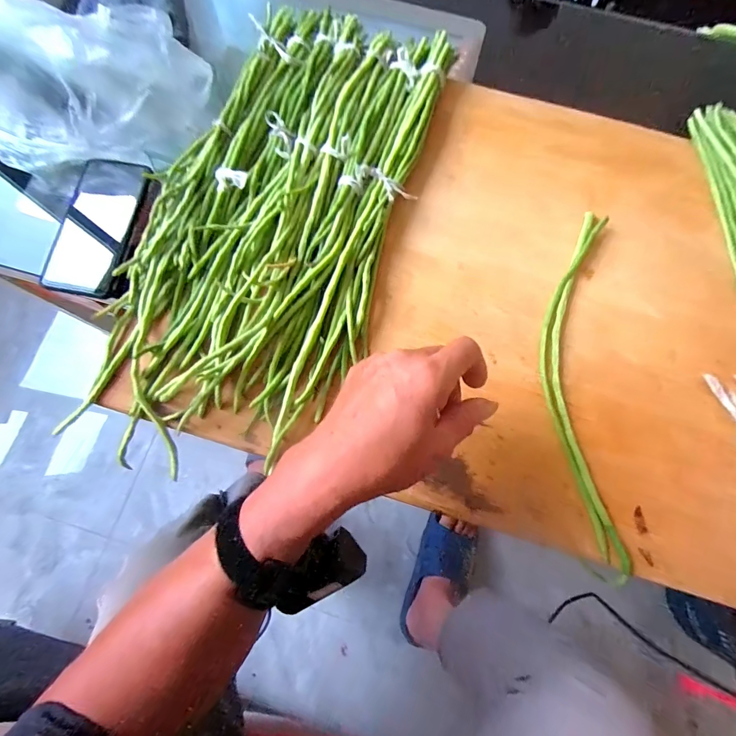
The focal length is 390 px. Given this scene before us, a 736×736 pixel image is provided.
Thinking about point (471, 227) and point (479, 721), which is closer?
point (471, 227)

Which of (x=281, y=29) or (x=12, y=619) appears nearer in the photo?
(x=281, y=29)

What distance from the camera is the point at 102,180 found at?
0.49m

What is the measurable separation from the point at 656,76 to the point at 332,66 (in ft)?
2.35

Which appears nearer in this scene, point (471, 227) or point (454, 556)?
point (471, 227)

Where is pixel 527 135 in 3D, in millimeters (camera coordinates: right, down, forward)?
(189, -277, 457)

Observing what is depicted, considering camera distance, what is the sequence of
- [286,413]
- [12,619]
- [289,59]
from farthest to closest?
[12,619]
[289,59]
[286,413]

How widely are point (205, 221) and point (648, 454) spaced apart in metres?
0.50

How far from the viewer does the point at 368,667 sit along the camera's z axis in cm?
73.9

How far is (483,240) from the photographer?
42.4 centimetres

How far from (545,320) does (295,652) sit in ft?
2.36

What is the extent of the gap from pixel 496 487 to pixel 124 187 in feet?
1.99

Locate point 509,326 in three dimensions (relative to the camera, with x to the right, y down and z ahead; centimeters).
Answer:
(14.9, -4.5, 41.3)

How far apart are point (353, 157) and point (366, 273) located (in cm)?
13.6

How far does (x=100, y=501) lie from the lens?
29.94 inches

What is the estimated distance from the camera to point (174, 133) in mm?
472

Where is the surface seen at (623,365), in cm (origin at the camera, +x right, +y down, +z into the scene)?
(26.1, -0.3, 40.3)

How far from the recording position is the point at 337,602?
2.421 feet

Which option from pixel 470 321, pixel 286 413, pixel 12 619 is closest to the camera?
pixel 286 413

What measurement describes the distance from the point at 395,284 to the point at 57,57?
0.42 meters

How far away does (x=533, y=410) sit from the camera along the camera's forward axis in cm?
39.6

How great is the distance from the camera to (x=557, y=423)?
0.39 m

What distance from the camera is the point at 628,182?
436 mm
